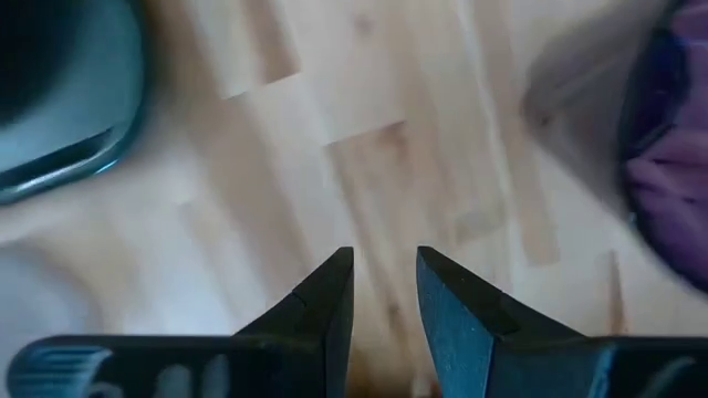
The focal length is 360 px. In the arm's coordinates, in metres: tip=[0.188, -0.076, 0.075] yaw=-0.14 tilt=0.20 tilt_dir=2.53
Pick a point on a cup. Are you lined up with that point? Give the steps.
Cup: at (669, 166)
Spot straight below the gripper: (404, 194)
Offset right in the picture ≈ 0.123 m
Offset up in the picture ≈ 0.019 m
Picture right, in the arm's axes = (cos(yaw), sin(yaw)) = (cos(-0.14), sin(-0.14)) = (0.990, -0.140)
Picture up, in the arm's axes = (-sin(yaw), cos(yaw)) = (0.140, 0.990)
Move = offset right * picture right + offset up * picture up = 0.123 * (0.990, -0.140) + 0.019 * (0.140, 0.990) = (0.124, 0.002) m
New position = tip + move = (0.188, -0.076) + (0.124, 0.002) = (0.312, -0.074) m
Length of the move = sqrt(0.124^2 + 0.002^2) = 0.124 m
Lined up (within 0.02 m)? 0.124 >= 0.02, so no
